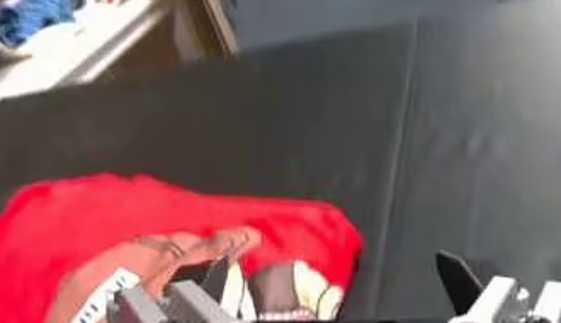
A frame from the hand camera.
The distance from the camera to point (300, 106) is 47.5 centimeters.
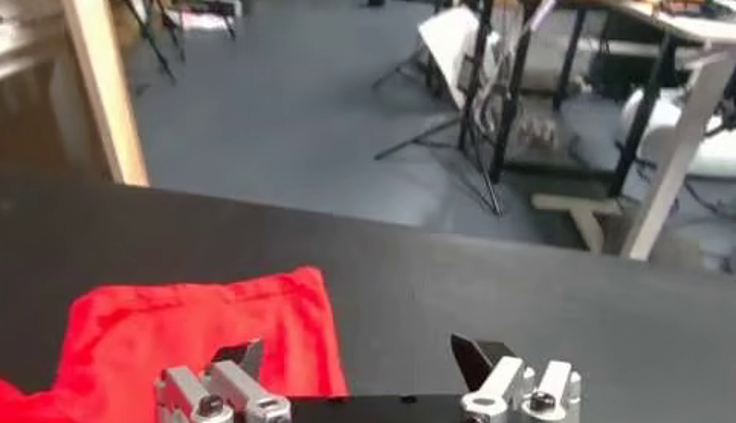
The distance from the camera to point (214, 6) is 441.1 centimeters.
